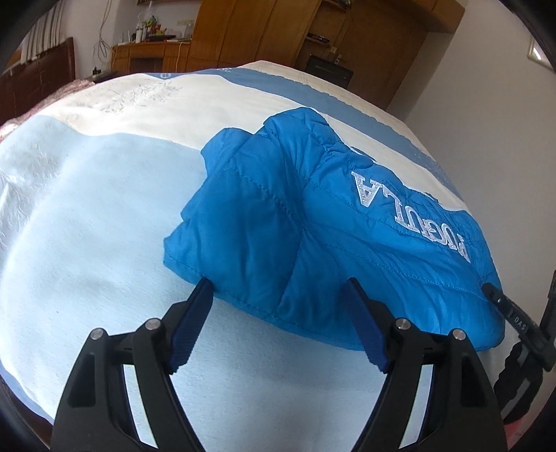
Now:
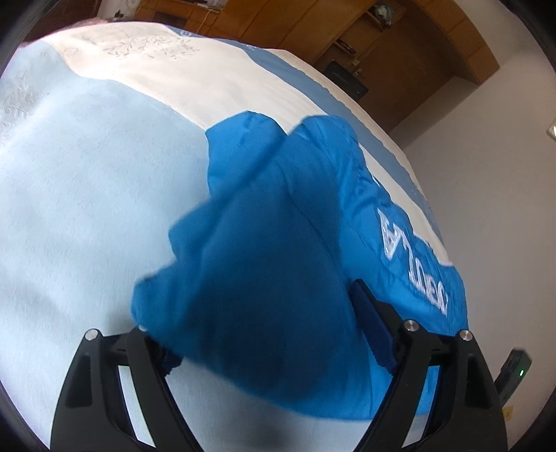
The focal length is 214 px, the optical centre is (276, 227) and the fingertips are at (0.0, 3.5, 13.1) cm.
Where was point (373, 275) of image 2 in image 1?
[348, 220]
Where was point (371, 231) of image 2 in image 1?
[342, 187]
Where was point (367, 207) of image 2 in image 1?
[335, 171]
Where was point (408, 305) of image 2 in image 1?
[396, 243]
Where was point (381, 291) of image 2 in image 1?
[361, 233]
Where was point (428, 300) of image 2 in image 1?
[425, 239]
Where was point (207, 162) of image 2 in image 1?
[206, 172]
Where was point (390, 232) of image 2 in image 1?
[367, 186]
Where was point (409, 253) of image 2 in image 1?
[394, 201]
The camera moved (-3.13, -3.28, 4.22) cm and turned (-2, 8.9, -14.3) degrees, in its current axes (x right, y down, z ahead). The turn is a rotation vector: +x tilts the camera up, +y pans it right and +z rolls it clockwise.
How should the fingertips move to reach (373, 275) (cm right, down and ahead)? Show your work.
Match in image 1: (348, 220)
Lens distortion: too large to triangulate
Depth by eye ≈ 14.4 cm
Right of the camera ≈ 7.2 cm
Down from the camera ≈ 3.6 cm
Offset = (right, down, depth) - fingertips = (7.2, 3.6, 14.4) - (0.0, 3.5, 13.1) = (7.2, 0.1, 1.3) cm
Between the fingers? no
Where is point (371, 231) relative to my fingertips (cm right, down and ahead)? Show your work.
Match in image 1: (342, 187)
Lens distortion: small
Corrected for the turn = (342, 187) rotated by (2, -8.9, 14.3) degrees = (316, 194)
Parallax in x = 316 - 371 = -55 px
Pixels from centre = 316 - 276 = 40 px
Depth = (focal length * move right - pixels from centre * move ahead) / parallax = (214 * (-3.13) - 40 * 4.22) / (-55) = (-669.82 - 168.8) / (-55) = -838.62 / (-55) = 15.2 cm
Right of the camera ≈ 7.3 cm
Down from the camera ≈ 0.3 cm
Offset = (right, down, depth) - fingertips = (7.3, 0.3, 15.2) - (0.0, 3.5, 13.1) = (7.3, -3.2, 2.1) cm
Between the fingers? no
